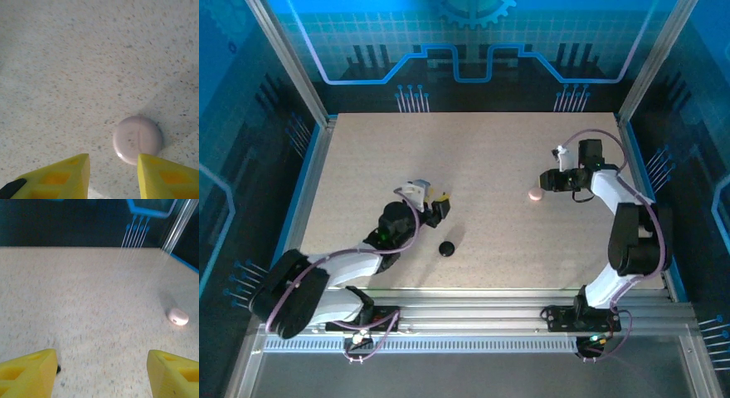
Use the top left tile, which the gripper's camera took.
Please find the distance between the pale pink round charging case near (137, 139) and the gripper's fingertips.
~6.9 cm
